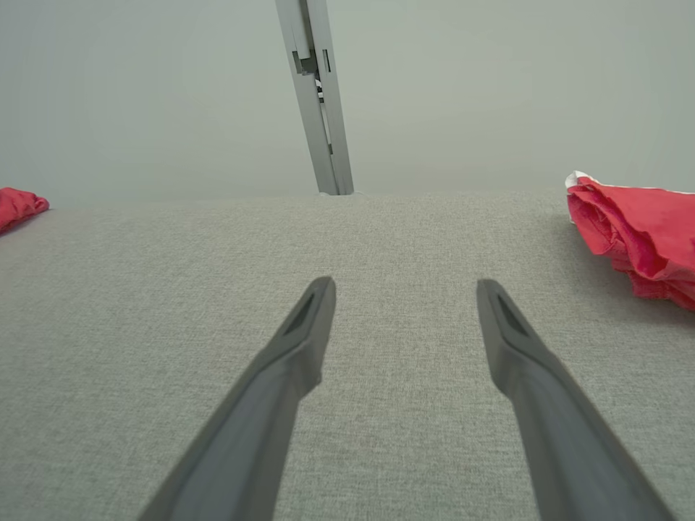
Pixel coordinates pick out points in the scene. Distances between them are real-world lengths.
distance point column 462, row 431 to point column 108, row 339: 0.245 metres
depth of point column 462, row 431: 0.171 metres
true distance point column 162, row 129 to point column 198, row 395: 0.701 metres
